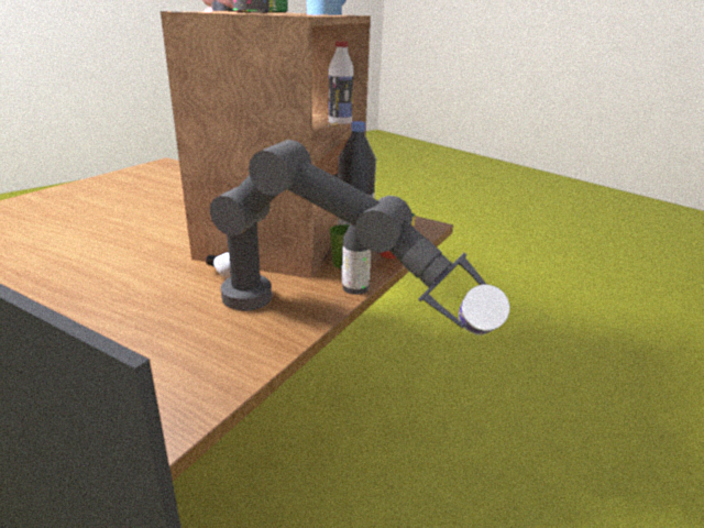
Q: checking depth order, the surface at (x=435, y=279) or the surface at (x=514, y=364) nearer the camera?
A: The surface at (x=435, y=279), by the look of it.
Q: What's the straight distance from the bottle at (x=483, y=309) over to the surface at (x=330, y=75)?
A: It's about 2.6 feet.
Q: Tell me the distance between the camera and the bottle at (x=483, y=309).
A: 2.5 feet, roughly.
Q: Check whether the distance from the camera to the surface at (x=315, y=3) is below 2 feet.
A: no
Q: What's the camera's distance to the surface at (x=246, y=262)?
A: It's about 3.2 feet away.
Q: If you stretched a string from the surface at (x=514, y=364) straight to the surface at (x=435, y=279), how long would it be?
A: About 3.8 feet.
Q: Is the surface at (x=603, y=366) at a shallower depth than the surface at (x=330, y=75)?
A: no
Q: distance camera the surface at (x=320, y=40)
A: Roughly 4.4 feet.
